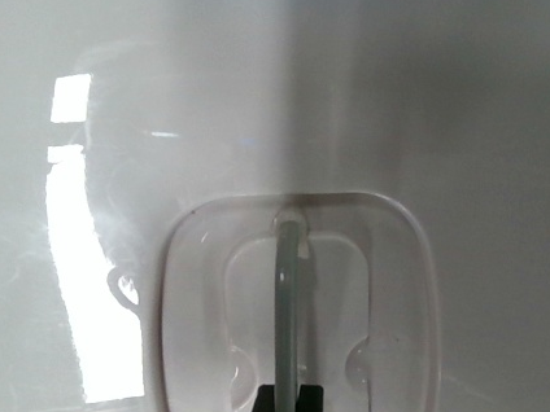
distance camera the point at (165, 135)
Its depth is about 0.225m.

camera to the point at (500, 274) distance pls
Approximately 0.241m.

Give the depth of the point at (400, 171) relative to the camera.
Roughly 0.232m from the viewpoint.

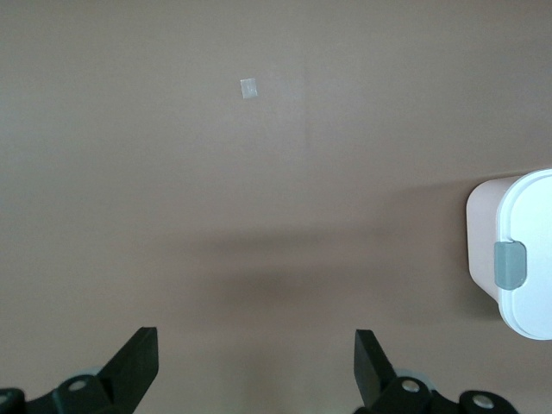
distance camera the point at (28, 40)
Its depth is about 0.509m.

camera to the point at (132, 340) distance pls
Approximately 0.136m.

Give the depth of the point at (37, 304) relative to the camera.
Roughly 0.586m from the viewpoint.

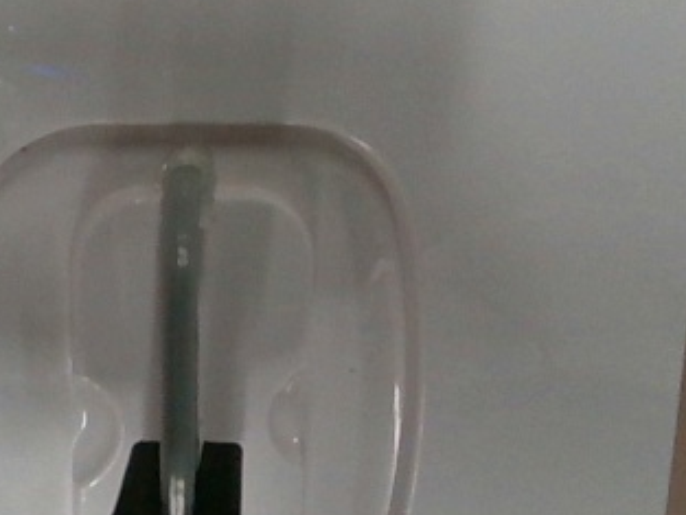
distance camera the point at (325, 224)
Its depth is about 0.203m.

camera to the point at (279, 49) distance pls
Approximately 0.190m.

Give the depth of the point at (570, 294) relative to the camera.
Roughly 0.221m from the viewpoint.

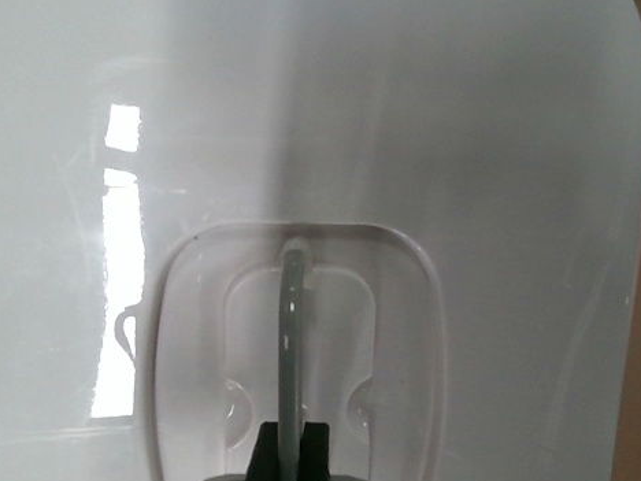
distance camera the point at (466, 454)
Its depth is about 0.247m.

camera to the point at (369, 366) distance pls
Approximately 0.238m.

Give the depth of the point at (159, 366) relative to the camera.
Roughly 0.229m from the viewpoint.

